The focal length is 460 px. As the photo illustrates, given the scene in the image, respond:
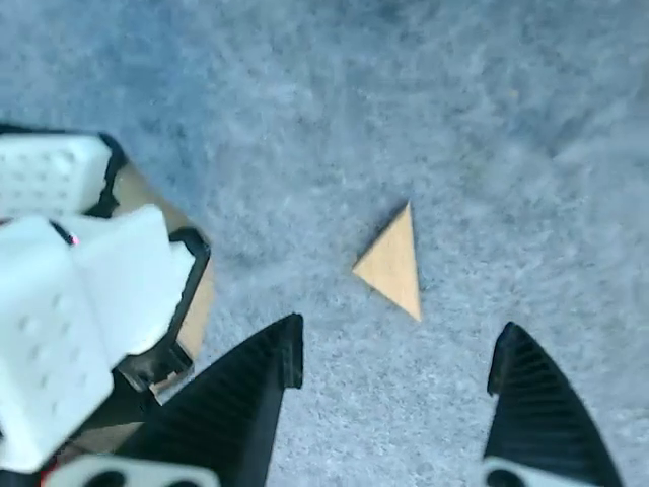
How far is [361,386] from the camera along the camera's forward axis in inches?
8.09

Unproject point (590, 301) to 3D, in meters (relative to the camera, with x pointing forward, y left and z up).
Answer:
(0.168, -0.093, -0.021)

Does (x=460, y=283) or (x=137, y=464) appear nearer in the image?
(x=137, y=464)

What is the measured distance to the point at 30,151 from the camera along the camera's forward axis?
160 mm

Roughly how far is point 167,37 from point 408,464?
0.682 ft

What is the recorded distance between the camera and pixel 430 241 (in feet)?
0.563

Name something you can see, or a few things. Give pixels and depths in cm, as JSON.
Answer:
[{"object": "triangle", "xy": [394, 266], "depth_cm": 17.2}]

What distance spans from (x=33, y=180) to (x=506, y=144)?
16.4cm

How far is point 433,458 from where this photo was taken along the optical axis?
0.701 feet

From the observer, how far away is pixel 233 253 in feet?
0.625

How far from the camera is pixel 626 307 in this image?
0.544 feet

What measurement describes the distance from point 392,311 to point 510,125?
3.27 inches

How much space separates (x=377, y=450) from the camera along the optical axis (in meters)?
0.219

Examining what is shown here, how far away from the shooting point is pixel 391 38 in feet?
0.478

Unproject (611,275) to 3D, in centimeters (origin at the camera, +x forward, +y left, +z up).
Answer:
(16.2, -9.7, -1.1)

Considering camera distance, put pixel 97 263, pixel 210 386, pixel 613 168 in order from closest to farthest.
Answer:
pixel 210 386 → pixel 97 263 → pixel 613 168

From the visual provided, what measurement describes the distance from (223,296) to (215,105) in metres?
0.081

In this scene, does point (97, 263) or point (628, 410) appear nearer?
point (97, 263)
